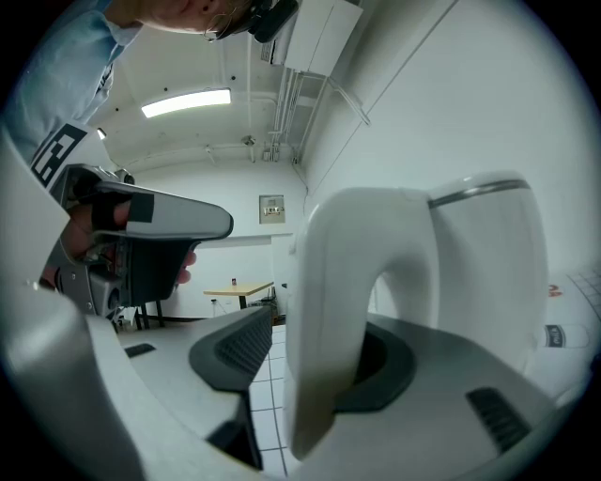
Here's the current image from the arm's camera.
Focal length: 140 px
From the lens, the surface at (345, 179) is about 1.35 m away.
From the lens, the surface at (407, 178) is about 0.68 m away.
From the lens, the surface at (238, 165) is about 2.15 m away.
